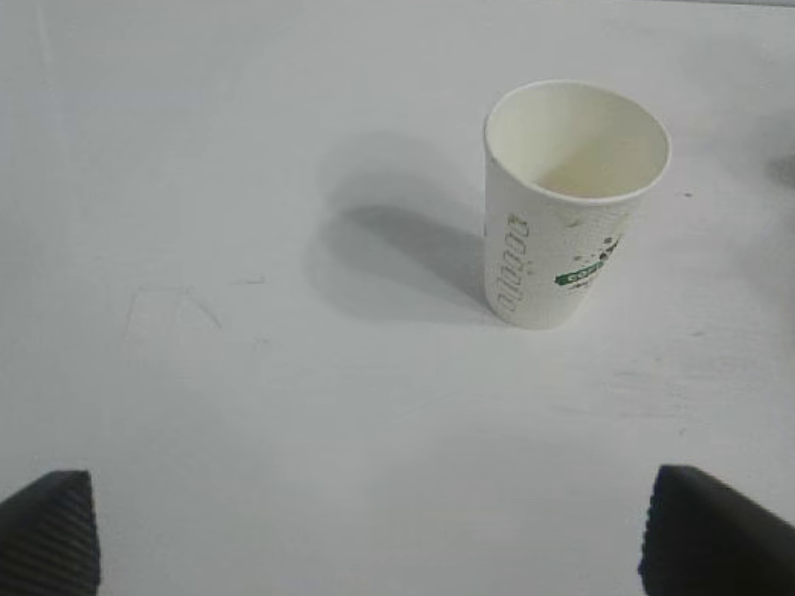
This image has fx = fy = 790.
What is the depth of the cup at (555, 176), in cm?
40.7
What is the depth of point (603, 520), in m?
0.374
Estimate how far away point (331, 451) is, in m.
0.393
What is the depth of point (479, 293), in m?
0.462
